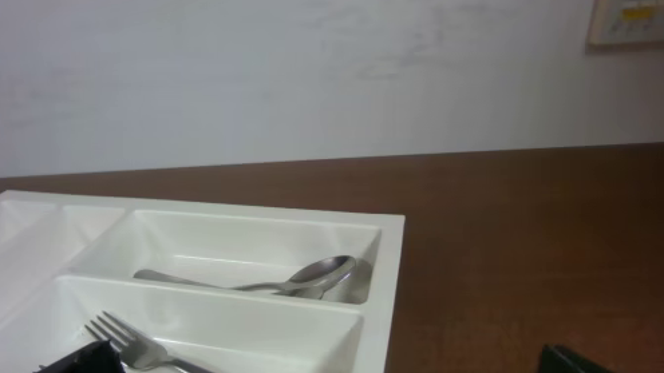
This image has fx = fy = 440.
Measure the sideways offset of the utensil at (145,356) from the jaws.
left: 5.2 inches
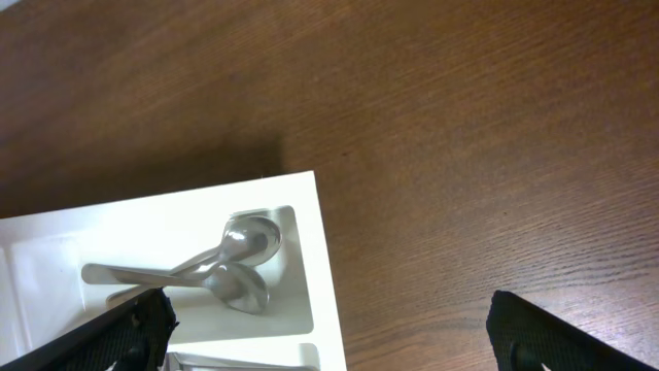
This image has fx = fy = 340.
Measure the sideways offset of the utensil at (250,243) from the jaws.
left: 2.5 inches
